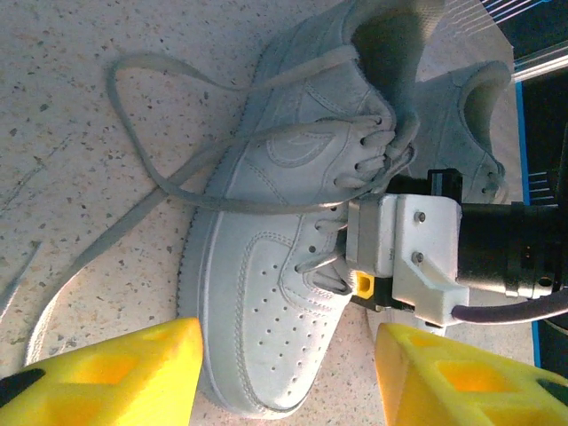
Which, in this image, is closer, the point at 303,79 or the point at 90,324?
the point at 90,324

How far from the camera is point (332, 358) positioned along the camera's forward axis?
0.287 m

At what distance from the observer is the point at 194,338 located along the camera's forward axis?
8.8 cm

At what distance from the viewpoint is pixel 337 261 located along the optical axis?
0.629 ft

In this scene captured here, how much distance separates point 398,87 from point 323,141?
0.260 ft

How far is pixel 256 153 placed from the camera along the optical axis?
0.203m

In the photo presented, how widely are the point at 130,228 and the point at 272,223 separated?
0.079 m

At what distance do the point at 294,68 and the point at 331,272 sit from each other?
0.120 metres

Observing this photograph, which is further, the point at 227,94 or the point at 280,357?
the point at 227,94

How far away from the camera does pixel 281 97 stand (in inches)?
8.20

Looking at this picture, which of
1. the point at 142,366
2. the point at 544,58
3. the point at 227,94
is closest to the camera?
the point at 142,366

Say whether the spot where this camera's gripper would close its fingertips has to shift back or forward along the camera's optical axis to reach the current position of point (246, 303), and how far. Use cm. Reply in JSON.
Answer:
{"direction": "forward", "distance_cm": 8.9}

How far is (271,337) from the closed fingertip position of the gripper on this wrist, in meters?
0.096

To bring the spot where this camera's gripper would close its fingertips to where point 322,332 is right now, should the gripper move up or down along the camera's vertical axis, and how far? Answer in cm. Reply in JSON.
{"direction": "down", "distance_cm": 3.3}

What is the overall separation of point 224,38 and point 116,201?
14.1 cm

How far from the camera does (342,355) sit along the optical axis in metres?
0.296

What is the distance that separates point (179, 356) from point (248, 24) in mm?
256

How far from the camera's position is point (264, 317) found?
0.182 meters

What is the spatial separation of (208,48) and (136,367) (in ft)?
0.734

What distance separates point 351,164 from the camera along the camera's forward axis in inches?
7.41

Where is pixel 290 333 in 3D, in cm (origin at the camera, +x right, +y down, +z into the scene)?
(0.4, 6.5, 18.5)

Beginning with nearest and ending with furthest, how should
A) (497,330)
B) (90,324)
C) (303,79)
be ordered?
(90,324)
(303,79)
(497,330)

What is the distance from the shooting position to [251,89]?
0.247m

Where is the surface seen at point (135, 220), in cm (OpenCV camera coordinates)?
(-8.4, 0.5, 19.4)

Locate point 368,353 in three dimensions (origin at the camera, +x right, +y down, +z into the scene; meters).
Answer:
(0.079, 0.131, 0.320)

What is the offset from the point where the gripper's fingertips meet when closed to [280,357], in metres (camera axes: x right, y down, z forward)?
(-0.003, 0.043, 0.091)

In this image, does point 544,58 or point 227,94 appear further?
point 544,58
